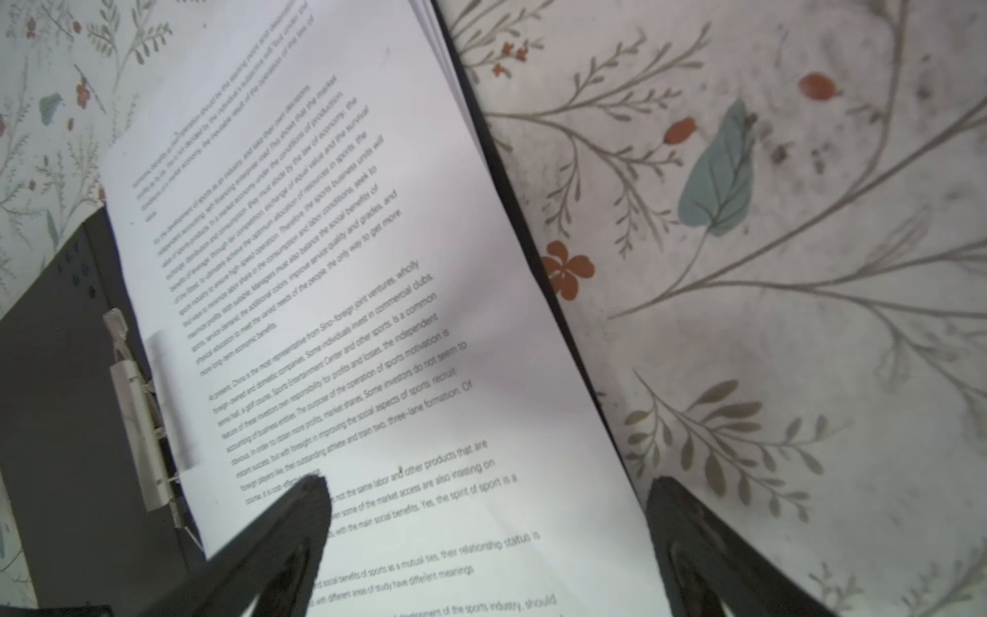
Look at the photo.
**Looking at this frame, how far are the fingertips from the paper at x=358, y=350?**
7.7 cm.

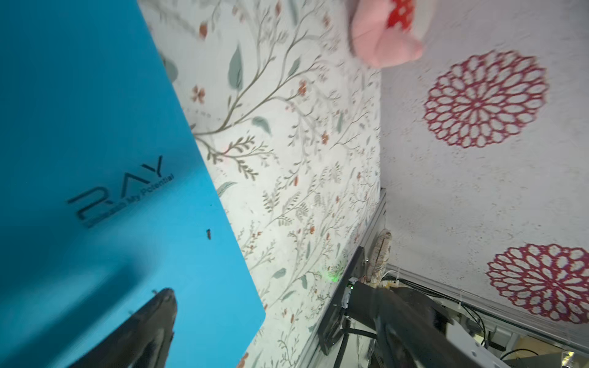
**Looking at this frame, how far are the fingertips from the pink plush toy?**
32.7 cm.

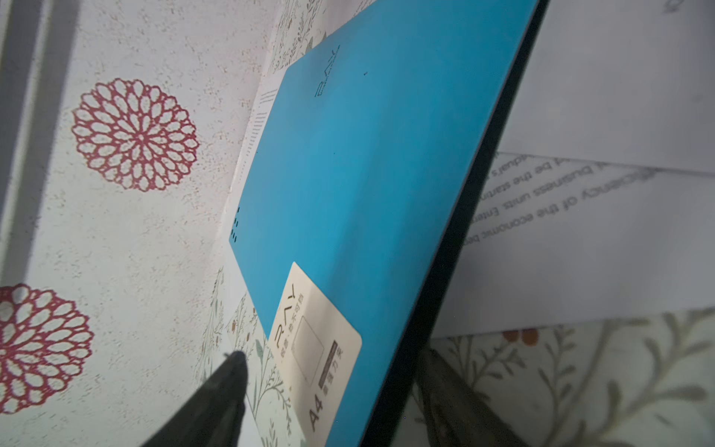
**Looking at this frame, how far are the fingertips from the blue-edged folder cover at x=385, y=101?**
11.7 cm.

